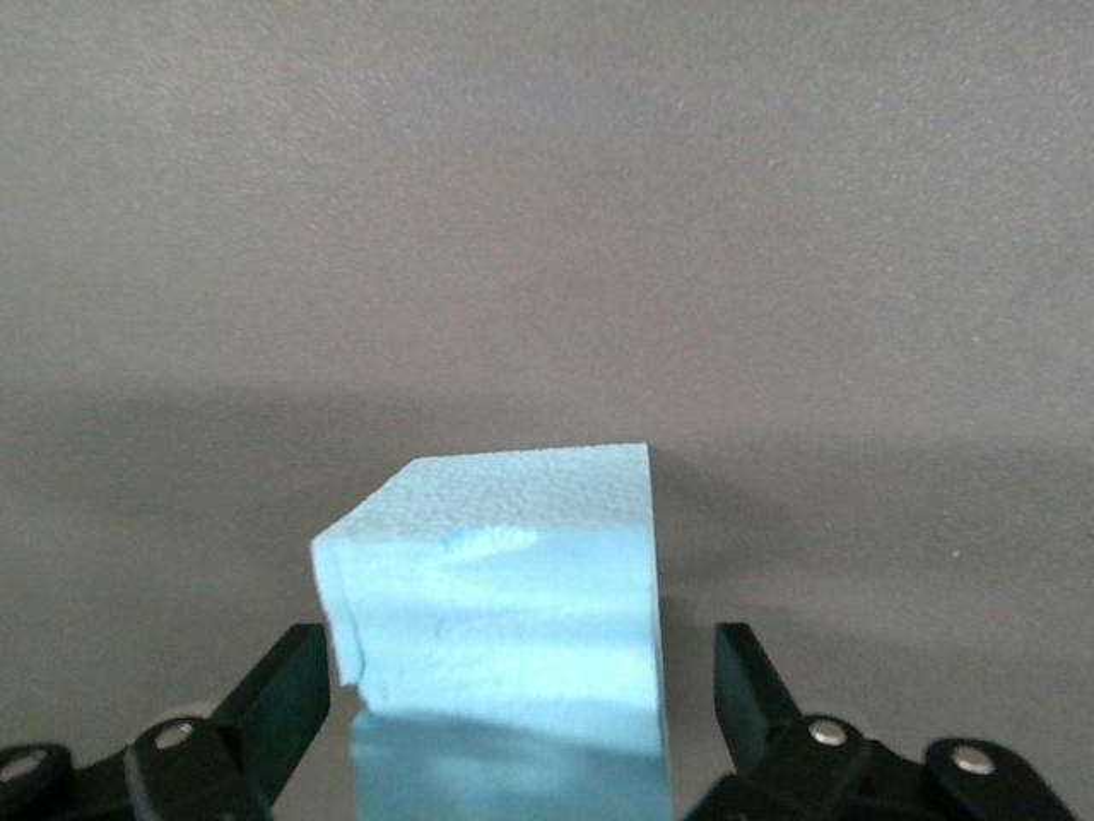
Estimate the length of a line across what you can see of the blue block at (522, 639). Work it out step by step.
Physical span ~ 5.4 cm
Opposite edges: (336, 651), (658, 631)
Span in the image = sqrt((658 - 336)**2 + (651 - 631)**2) = 323 px
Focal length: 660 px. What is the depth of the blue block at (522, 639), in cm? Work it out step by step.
Distance from the camera = focal length * physical span / span in the image = 660 * 5.4 / 323 = 11.0 cm
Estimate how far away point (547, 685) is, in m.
0.109
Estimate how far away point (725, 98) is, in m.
0.148
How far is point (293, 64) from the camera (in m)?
0.155
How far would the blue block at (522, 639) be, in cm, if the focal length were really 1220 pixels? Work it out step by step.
Distance from the camera = focal length * physical span / span in the image = 1220 * 5.4 / 323 = 20.4 cm
